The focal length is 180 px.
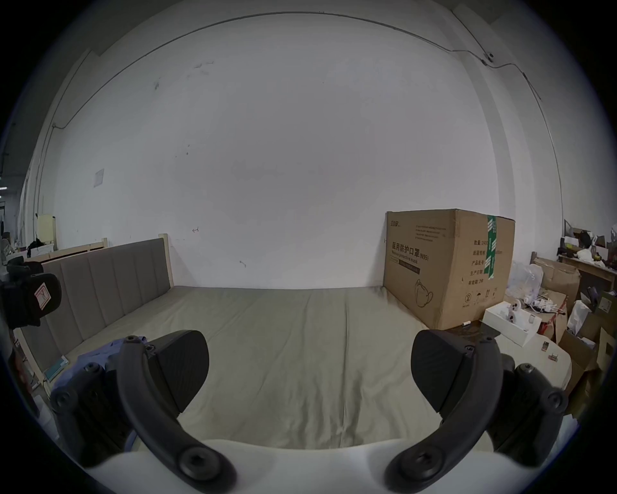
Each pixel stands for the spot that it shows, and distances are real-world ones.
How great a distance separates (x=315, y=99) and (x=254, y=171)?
2.112 ft

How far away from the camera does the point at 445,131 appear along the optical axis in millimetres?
978

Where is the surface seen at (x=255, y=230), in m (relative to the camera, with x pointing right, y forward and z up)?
(-0.324, 1.079, 0.106)

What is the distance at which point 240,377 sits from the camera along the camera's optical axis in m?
0.410

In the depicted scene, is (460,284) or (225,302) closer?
(460,284)

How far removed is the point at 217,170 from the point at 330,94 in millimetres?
913

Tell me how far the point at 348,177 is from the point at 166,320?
1.253m

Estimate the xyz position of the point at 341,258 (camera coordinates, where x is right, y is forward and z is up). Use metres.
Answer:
(0.204, 1.131, -0.069)

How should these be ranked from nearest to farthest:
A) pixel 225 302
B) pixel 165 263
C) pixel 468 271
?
pixel 468 271
pixel 225 302
pixel 165 263

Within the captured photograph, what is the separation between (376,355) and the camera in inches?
19.77

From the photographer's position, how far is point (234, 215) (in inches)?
41.64

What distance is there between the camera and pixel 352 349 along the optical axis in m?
0.549

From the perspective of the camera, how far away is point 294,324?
2.342ft

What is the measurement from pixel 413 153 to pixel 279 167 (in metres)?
0.922

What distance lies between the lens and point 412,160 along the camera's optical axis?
1.035m

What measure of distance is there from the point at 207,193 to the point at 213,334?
2.816ft

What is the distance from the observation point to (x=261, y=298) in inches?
38.25

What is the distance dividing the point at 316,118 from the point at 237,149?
1.758 ft

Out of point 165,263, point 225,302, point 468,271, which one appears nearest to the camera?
point 468,271

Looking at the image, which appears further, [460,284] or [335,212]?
[335,212]

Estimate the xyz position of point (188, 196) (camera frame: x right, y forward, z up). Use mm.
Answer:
(-805, 1021, 337)

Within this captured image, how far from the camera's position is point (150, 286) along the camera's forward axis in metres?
0.828

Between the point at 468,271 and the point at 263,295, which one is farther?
the point at 263,295
